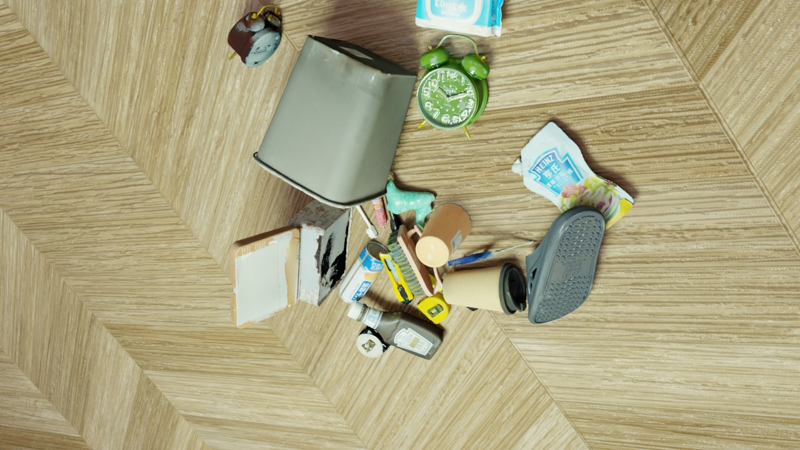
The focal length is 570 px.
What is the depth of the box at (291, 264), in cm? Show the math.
Opposite edges: (350, 208), (237, 326)
Real size across the view ≈ 30.5 cm
Size in pixels = √((350 - 237)² + (326 - 208)²) = 163 px
Distance from the camera = focal length × real size / size in pixels = 570 × 30.5 / 163 = 106.7 cm
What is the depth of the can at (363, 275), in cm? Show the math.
Opposite edges: (382, 244), (344, 301)
Real size across the view ≈ 13.7 cm
Size in pixels = √((382 - 344)² + (301 - 244)²) = 69 px
Distance from the camera = focal length × real size / size in pixels = 570 × 13.7 / 69 = 113.2 cm
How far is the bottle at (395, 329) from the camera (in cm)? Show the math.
Opposite edges: (347, 313), (441, 343)
Real size across the view ≈ 20.0 cm
Size in pixels = √((441 - 347)² + (343 - 313)²) = 99 px
Distance from the camera = focal length × real size / size in pixels = 570 × 20.0 / 99 = 115.2 cm
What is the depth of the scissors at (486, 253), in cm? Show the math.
Opposite edges: (447, 264), (536, 241)
Real size across the view ≈ 15.9 cm
Size in pixels = √((536 - 447)² + (264 - 241)²) = 92 px
Distance from the camera = focal length × real size / size in pixels = 570 × 15.9 / 92 = 98.5 cm
